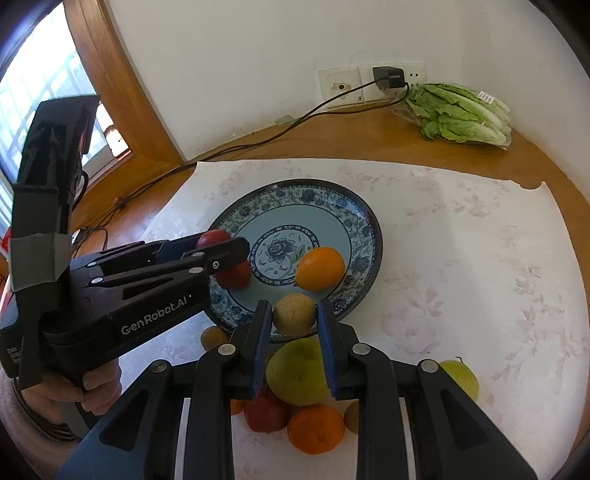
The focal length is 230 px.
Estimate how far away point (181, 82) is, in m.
0.311
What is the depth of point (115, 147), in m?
0.398
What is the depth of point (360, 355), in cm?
7.4
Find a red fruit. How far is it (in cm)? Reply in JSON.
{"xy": [266, 414], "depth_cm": 11.3}
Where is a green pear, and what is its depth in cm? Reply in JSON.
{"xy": [299, 373], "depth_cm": 11.3}
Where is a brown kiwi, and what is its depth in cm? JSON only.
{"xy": [294, 315], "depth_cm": 11.2}
